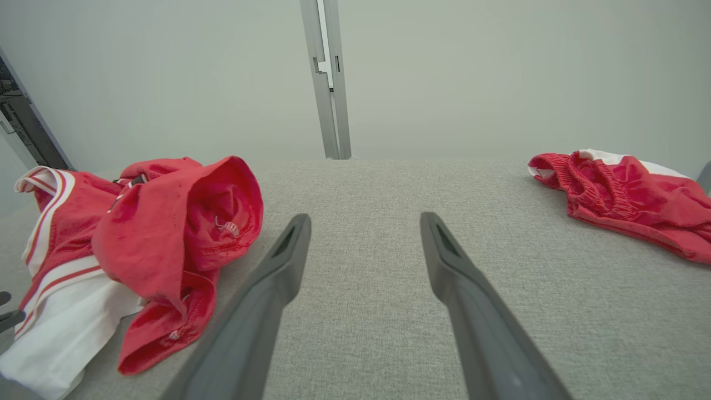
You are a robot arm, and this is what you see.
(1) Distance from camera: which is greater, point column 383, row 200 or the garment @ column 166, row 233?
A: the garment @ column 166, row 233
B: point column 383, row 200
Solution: B
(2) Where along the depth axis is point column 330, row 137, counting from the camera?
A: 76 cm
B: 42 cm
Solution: A
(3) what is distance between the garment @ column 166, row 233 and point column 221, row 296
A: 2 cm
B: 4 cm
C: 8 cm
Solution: C
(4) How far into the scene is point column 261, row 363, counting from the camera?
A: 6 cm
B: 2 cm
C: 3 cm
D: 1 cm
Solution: A
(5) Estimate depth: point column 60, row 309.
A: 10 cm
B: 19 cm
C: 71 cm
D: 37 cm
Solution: B
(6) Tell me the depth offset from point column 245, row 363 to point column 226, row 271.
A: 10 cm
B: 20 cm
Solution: B
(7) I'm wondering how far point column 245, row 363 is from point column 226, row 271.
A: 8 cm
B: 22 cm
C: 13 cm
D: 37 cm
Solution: B
